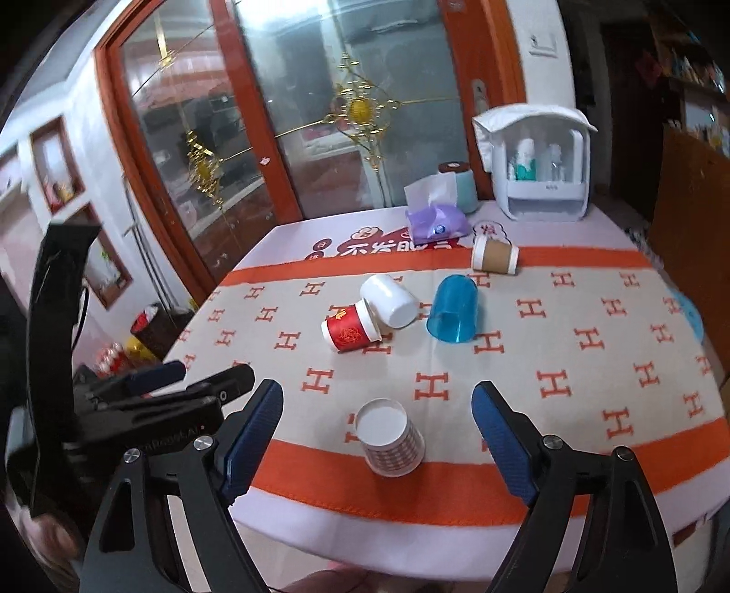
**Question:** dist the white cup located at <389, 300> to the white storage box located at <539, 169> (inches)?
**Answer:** about 21.6 inches

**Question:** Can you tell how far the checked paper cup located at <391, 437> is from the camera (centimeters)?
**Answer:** about 25.4 centimeters

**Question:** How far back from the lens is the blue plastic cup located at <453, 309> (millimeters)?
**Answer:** about 394 millimeters

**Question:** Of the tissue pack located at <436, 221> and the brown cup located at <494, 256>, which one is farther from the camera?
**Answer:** the tissue pack

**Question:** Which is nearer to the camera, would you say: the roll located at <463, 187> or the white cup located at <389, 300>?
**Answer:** the white cup

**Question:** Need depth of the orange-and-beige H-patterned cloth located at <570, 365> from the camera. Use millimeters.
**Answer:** about 337 millimeters

